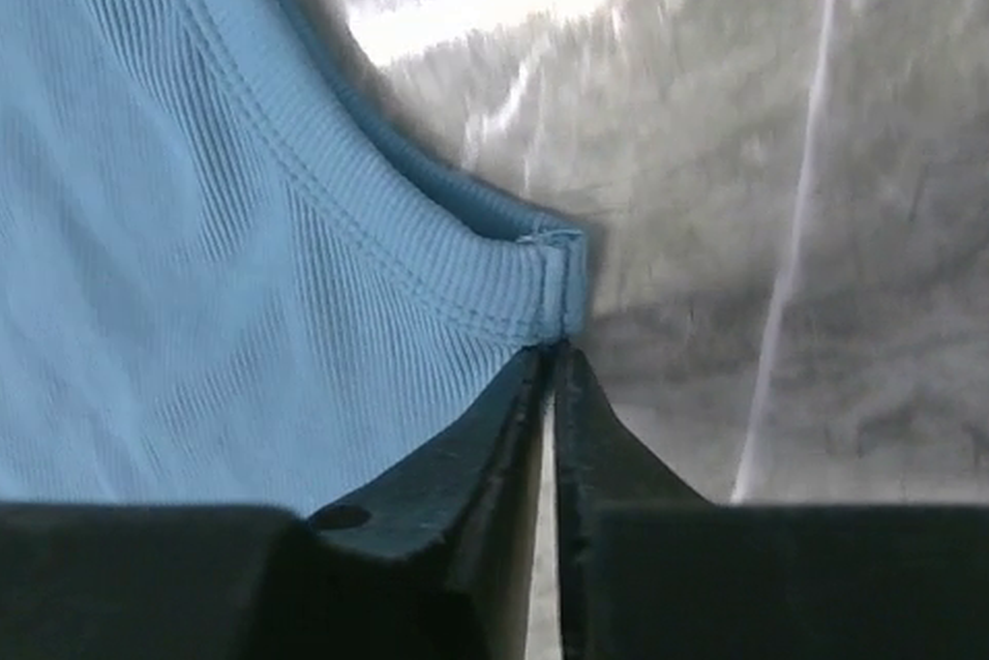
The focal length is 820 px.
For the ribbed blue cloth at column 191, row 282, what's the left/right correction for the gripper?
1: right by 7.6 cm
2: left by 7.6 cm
2

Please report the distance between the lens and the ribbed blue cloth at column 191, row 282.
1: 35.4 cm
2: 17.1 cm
2

